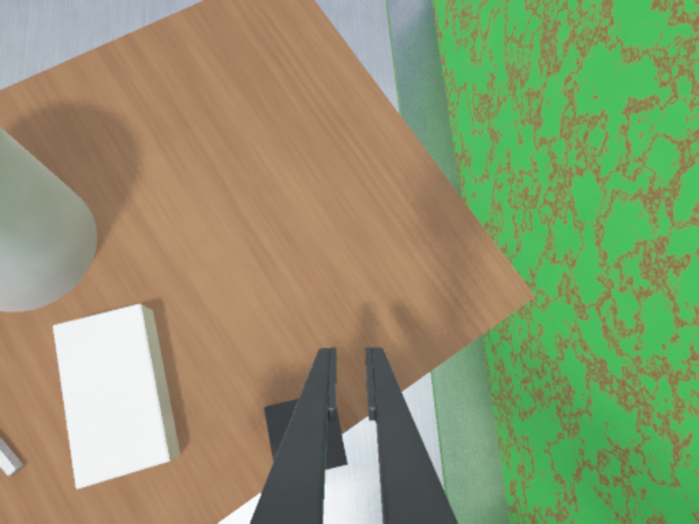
(1) What's the vertical misalignment between the gripper heading and the surface at [217, 415], seen in the wrist cam?
Solution: A correction of 76 mm down.
(2) How does the arm need to move the fingertips, in the gripper frame, to reach the box @ [115, 395]?
Solution: 107 mm to the left, 51 mm down and 36 mm forward.
(3) To get the tool pointing straight at the surface at [58, 55], which way do I go and by how much?
Solution: About 173 mm to the left and 82 mm up.
(4) How far are the tips of the gripper jaws from the surface at [193, 330]?
Solution: Around 120 mm to the surface at [193, 330].
